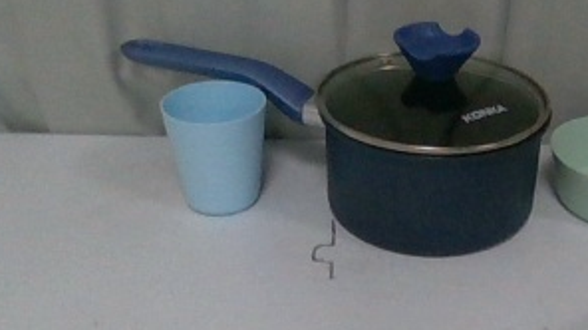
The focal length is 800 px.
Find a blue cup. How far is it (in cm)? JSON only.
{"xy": [215, 118], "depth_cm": 61.0}
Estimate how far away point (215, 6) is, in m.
0.617
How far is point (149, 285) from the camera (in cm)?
53.3
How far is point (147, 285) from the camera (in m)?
0.533
